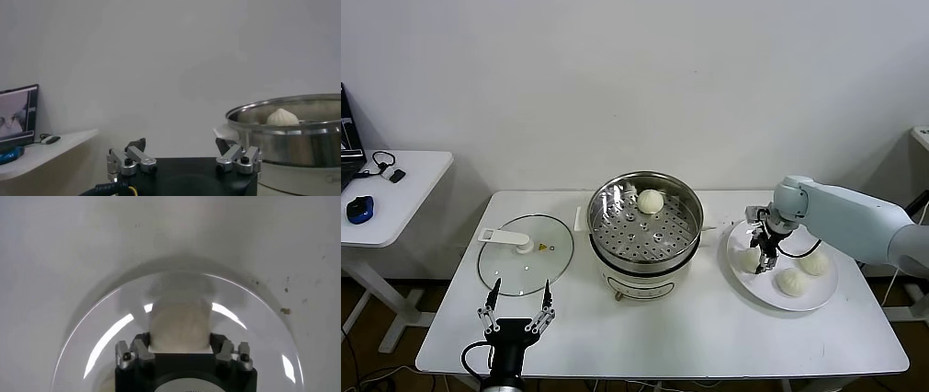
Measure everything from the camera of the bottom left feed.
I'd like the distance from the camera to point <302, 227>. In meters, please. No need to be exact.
0.25
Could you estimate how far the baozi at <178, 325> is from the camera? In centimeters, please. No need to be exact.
23
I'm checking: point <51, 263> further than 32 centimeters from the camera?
no
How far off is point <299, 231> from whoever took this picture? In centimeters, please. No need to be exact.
25
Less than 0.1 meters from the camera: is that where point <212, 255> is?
no
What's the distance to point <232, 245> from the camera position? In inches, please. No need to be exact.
10
